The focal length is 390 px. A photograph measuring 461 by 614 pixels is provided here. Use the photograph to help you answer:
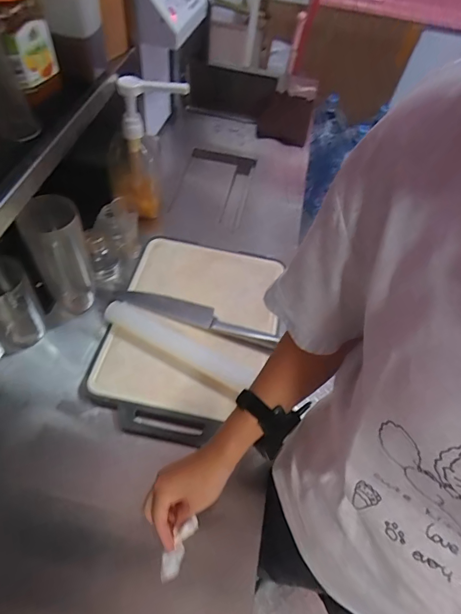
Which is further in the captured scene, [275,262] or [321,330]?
[275,262]

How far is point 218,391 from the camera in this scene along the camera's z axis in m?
0.630

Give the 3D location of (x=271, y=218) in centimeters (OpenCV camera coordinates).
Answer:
(9.8, -21.3, 92.8)

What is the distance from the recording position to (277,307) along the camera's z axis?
42.8 centimetres

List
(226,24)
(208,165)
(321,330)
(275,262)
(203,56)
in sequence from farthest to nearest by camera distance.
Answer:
(226,24), (203,56), (208,165), (275,262), (321,330)

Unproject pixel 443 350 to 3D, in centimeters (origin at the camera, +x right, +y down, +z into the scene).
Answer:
(12.6, 2.6, 22.8)

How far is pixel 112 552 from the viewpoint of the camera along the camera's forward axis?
0.956 m

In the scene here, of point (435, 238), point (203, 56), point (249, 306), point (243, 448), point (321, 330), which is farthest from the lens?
point (203, 56)

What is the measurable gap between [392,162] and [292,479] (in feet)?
1.261

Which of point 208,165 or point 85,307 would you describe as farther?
point 208,165

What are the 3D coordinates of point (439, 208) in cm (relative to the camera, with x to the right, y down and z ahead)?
(11.5, -5.4, 21.3)

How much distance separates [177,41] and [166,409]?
714 millimetres

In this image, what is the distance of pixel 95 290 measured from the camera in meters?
0.760

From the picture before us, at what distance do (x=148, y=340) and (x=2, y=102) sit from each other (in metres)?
0.394

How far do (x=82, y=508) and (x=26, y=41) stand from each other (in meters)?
0.941

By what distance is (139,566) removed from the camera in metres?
0.984

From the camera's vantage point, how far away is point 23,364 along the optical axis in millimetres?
688

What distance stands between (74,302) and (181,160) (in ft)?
1.669

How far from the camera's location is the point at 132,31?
68.8 cm

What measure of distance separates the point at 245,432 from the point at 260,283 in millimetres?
376

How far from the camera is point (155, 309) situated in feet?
2.351

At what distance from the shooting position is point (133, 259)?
0.817 m

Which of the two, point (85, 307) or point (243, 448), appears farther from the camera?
point (85, 307)
